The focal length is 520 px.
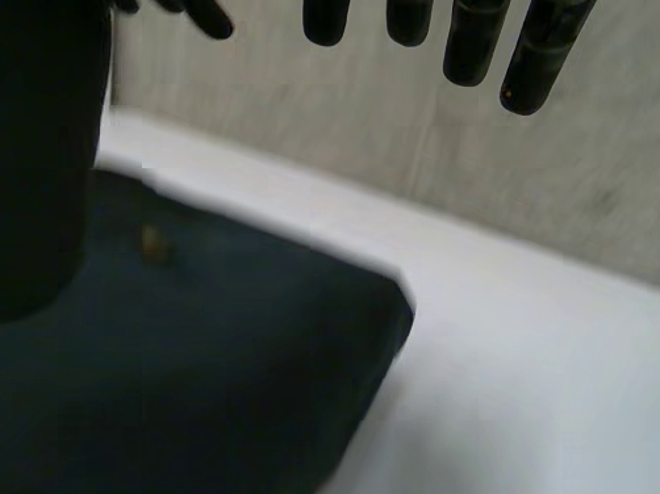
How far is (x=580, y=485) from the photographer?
261 mm

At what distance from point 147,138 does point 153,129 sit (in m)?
0.07

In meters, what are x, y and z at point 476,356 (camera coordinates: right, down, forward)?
(0.097, 0.073, 0.351)

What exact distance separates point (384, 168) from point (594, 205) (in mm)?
244

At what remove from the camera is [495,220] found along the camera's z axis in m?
0.61

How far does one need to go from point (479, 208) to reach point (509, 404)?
345 mm

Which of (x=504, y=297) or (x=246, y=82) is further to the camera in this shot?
(x=246, y=82)

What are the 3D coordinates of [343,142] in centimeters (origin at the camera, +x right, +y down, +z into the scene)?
(1.8, -13.9, 68.8)

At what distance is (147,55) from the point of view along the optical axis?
83.1cm

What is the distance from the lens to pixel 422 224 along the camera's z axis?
59.1 centimetres

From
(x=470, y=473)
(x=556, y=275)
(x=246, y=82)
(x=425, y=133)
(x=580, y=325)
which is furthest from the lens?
(x=246, y=82)

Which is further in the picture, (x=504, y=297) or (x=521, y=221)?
(x=521, y=221)

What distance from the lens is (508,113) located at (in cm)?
57.4

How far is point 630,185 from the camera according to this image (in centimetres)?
53.3

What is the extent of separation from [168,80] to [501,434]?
0.74 m

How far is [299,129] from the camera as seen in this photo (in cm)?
71.8

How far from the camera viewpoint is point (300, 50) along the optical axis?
0.68 m

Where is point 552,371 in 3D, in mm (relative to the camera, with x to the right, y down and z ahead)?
(148, 82, 353)

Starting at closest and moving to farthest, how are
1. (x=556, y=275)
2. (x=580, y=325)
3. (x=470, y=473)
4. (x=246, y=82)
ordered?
(x=470, y=473), (x=580, y=325), (x=556, y=275), (x=246, y=82)

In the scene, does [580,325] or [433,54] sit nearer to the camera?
[580,325]

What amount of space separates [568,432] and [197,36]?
0.71m

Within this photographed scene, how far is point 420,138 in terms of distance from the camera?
0.63m

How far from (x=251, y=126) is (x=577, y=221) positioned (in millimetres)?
454
